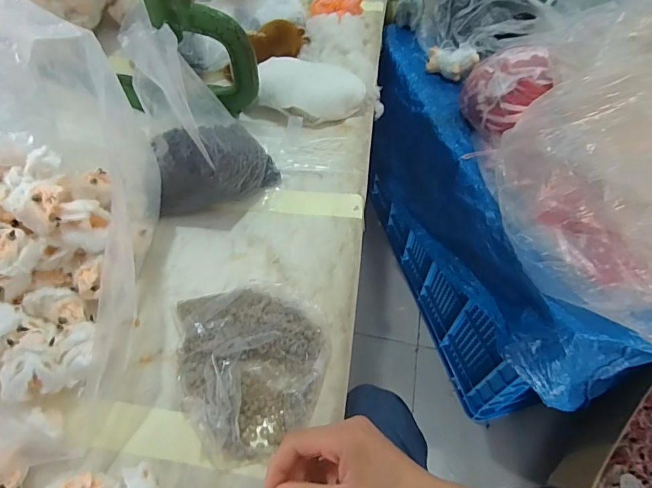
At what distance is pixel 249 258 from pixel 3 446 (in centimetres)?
29.4

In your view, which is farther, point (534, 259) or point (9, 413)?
point (534, 259)

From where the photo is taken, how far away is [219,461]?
0.39m

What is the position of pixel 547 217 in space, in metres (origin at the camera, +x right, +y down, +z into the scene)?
(0.391, -0.047, 0.729)

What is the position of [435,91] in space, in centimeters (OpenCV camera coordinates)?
(26.7, -37.2, 100.8)

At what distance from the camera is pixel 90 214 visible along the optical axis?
1.487ft

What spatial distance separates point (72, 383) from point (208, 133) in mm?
311

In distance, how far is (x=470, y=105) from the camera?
0.90m

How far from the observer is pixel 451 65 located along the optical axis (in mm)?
1001

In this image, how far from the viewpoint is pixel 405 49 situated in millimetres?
1108

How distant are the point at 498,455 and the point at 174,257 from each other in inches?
37.38

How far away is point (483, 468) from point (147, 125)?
1.04m

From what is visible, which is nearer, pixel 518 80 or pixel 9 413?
pixel 9 413

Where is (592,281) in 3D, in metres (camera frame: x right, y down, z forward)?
(0.426, 0.061, 0.660)

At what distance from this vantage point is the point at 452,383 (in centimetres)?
110.4

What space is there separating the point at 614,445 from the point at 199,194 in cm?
91.2

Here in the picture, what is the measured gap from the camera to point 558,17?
1.00m

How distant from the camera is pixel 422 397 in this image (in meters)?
1.09

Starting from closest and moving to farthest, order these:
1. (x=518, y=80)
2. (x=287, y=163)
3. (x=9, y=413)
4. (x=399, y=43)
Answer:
(x=9, y=413) < (x=287, y=163) < (x=518, y=80) < (x=399, y=43)

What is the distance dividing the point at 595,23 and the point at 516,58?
0.486 feet

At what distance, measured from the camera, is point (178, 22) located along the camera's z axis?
0.56m

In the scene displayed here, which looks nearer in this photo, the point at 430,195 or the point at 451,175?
the point at 451,175

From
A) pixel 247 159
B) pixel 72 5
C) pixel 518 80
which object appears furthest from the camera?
pixel 518 80
